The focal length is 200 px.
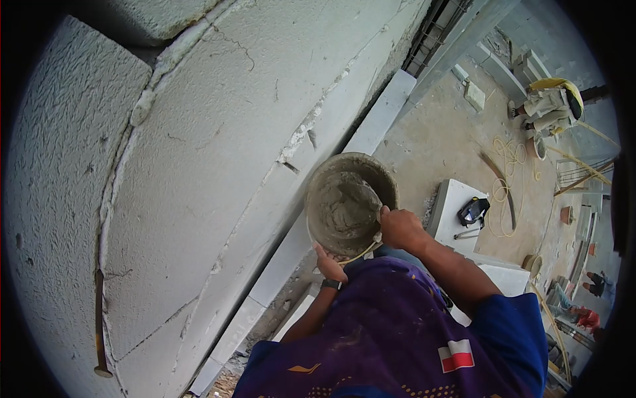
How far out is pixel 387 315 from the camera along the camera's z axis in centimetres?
28.2

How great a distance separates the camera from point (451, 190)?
44.11 inches

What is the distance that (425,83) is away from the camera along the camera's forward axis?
0.556 meters

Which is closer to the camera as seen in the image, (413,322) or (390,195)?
(413,322)

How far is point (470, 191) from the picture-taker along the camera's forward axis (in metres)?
1.109

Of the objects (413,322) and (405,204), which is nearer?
(413,322)

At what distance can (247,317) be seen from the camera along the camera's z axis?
78.0cm

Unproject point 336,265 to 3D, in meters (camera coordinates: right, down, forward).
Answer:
(0.050, 0.167, 0.522)

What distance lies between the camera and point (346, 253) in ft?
1.820

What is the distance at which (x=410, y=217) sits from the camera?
1.336ft

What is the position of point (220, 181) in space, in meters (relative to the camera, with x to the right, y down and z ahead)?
(-0.079, -0.018, 0.150)

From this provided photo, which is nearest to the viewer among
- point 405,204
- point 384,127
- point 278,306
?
point 384,127

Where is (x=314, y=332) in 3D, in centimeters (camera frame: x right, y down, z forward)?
(-0.8, 28.0, 37.7)

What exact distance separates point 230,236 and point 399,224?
12.57 inches

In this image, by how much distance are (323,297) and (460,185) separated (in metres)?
1.176

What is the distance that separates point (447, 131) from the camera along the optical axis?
129.4 centimetres

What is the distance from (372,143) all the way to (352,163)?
220 mm

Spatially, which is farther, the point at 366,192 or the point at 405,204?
the point at 405,204

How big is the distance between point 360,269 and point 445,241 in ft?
3.045

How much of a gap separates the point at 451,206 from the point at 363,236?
35.24 inches

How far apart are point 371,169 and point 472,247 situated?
1.196 m

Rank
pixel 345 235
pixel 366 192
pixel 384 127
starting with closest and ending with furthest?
pixel 366 192
pixel 345 235
pixel 384 127

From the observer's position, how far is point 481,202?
3.450ft
